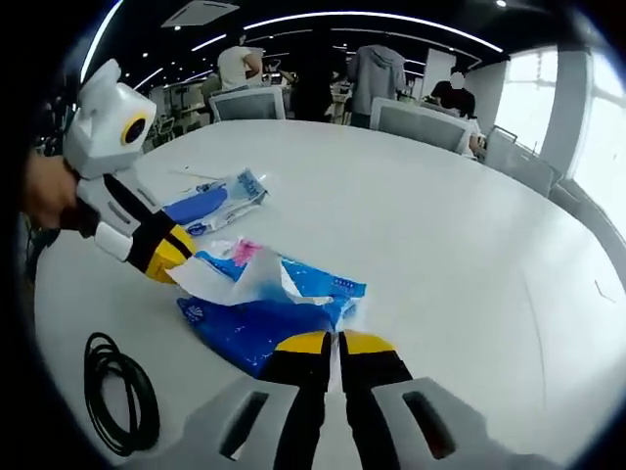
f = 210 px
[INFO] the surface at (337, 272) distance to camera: 0.21 m
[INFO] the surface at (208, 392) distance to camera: 0.11 m
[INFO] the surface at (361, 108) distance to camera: 1.51 m
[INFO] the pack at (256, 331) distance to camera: 0.14 m
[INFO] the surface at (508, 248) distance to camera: 0.26 m
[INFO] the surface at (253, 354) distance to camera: 0.13 m
